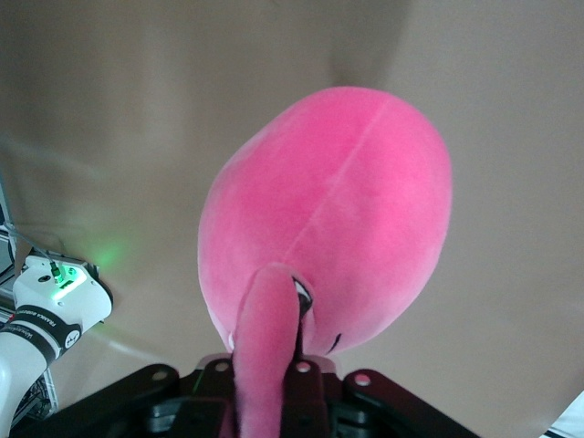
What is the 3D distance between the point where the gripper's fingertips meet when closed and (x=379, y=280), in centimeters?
6.2

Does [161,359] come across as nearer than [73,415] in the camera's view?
No

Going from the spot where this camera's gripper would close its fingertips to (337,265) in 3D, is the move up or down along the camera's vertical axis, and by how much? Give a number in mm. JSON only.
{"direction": "up", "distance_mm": 43}

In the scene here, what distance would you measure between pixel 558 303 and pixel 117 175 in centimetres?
77.0

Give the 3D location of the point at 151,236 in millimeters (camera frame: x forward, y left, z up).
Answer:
(693, 280, -27)

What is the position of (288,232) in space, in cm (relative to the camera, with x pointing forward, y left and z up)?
(16.3, 0.3, -0.4)

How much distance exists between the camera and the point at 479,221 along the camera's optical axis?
51.3cm

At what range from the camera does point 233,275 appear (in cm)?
16.7

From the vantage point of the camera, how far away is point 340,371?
759mm

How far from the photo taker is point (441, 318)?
24.50 inches

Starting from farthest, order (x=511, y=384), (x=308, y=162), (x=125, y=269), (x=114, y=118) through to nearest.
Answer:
(x=125, y=269), (x=511, y=384), (x=114, y=118), (x=308, y=162)

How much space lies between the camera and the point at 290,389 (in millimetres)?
106

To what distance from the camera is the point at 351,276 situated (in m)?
0.163

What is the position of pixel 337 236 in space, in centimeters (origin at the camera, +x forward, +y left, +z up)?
(16.4, -2.0, -0.6)

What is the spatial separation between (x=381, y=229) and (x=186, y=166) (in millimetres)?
480

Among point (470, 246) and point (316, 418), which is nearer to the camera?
point (316, 418)

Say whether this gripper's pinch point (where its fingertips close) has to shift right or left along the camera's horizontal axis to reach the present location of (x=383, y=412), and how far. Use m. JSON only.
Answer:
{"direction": "right", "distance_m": 0.035}

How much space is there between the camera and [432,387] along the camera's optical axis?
0.716m

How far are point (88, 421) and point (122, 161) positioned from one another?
0.601 m

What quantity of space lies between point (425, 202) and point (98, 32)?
54.4cm

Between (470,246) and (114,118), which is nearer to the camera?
(470,246)

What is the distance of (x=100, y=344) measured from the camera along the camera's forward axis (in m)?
0.949

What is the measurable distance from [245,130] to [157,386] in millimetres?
462

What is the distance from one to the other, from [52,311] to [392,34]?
862 millimetres

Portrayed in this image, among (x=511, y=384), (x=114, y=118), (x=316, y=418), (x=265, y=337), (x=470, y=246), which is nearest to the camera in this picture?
(x=316, y=418)

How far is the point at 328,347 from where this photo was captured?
0.533 feet

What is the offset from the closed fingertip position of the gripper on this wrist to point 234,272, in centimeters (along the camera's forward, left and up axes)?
(0.3, 1.8, 3.9)
